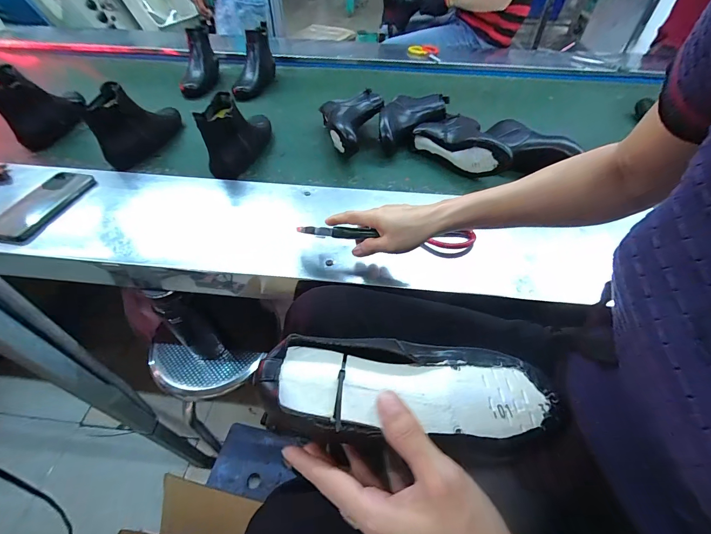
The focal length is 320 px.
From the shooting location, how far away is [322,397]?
0.237m

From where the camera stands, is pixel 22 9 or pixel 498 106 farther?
pixel 22 9

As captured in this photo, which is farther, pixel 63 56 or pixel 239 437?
pixel 63 56

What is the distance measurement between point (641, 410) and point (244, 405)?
110.2 centimetres

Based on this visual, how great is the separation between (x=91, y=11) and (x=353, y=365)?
2.157m

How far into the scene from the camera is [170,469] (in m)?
0.929

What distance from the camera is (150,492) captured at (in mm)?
838

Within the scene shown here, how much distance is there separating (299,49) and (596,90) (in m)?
0.991

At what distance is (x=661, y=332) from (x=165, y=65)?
1543 millimetres

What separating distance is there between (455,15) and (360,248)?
1335 millimetres

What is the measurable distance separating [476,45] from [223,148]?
113.6 cm

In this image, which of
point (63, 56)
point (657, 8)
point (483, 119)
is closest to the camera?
point (483, 119)

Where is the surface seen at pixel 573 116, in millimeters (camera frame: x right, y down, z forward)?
(669, -463, 977)

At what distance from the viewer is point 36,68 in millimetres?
1181

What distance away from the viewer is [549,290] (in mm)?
592

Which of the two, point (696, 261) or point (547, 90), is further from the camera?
point (547, 90)

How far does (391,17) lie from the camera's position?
1325 mm

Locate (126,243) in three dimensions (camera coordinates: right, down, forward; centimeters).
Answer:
(-38.0, -3.8, 52.9)

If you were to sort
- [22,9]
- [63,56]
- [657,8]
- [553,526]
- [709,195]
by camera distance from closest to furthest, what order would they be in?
[709,195]
[553,526]
[63,56]
[657,8]
[22,9]

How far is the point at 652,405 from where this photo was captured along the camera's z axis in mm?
192

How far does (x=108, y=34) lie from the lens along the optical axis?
1332 mm

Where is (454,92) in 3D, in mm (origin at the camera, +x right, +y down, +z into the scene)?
(325, -575, 1046)

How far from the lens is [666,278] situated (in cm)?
18.0
